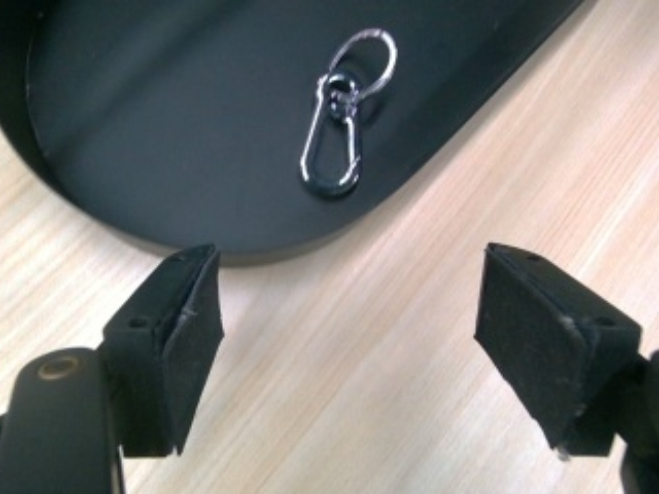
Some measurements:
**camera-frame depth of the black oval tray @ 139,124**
16 cm

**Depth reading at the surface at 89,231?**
15 cm

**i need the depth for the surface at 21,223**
15 cm

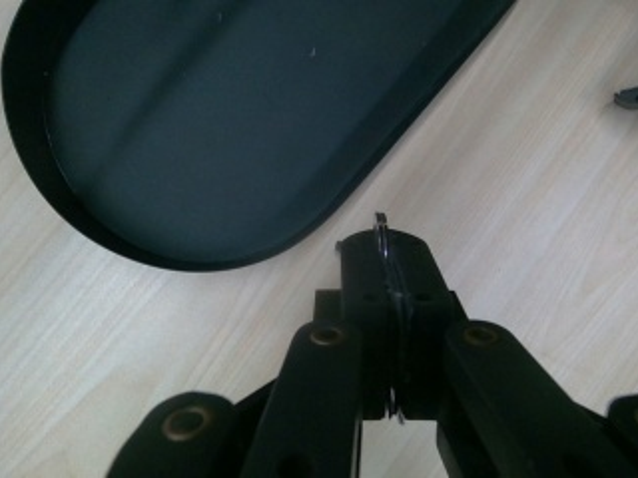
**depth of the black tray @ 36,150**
20 cm

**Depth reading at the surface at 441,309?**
8 cm

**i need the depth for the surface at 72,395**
22 cm

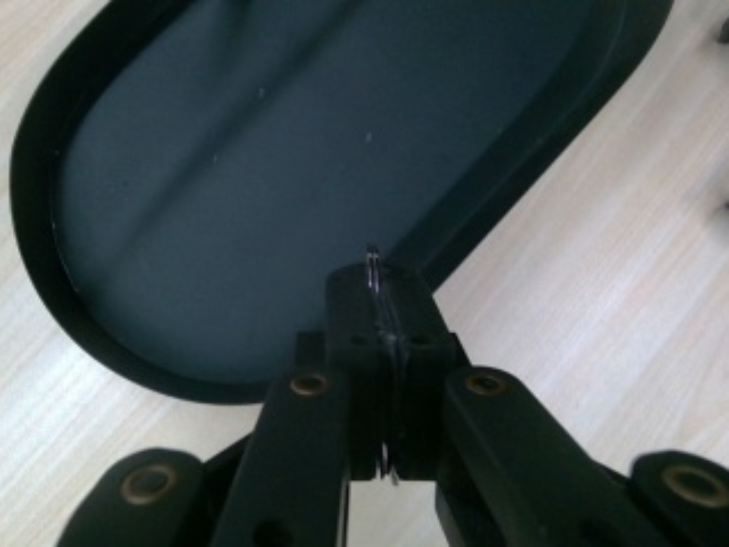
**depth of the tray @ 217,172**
20 cm

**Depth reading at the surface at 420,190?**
22 cm

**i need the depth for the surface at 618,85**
21 cm

